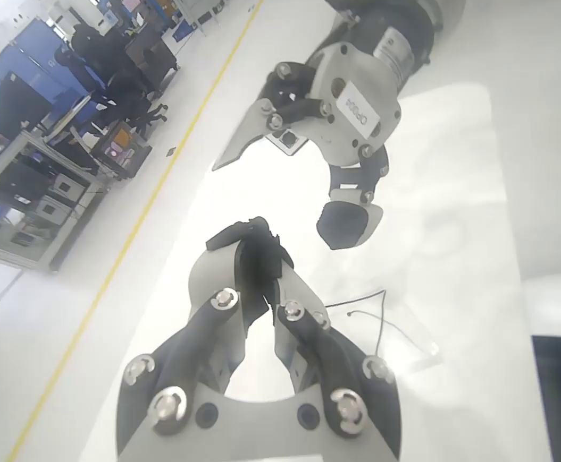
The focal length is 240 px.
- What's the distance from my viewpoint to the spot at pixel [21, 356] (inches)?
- Close to 73.2 inches.
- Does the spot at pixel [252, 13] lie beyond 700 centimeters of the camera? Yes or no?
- no
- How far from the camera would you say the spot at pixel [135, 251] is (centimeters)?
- Around 191.3 centimeters.
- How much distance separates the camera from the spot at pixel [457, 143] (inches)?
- Roughly 14.7 inches from the viewpoint.
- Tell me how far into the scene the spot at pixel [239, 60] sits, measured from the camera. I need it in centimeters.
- About 281.1 centimeters from the camera.
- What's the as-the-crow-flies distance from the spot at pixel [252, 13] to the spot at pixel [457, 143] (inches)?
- approx 160.4 inches
